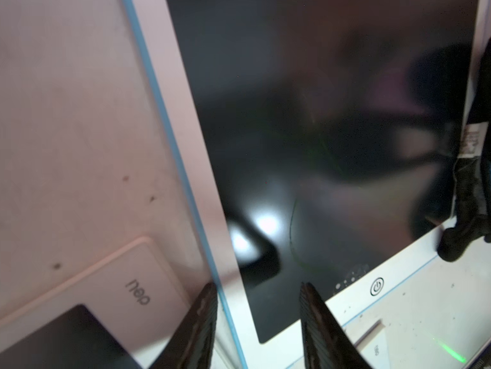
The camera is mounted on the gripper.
So if I just push forward from here, do I pass within 4.9cm of the faint green stroke near x=291, y=239?
Yes.

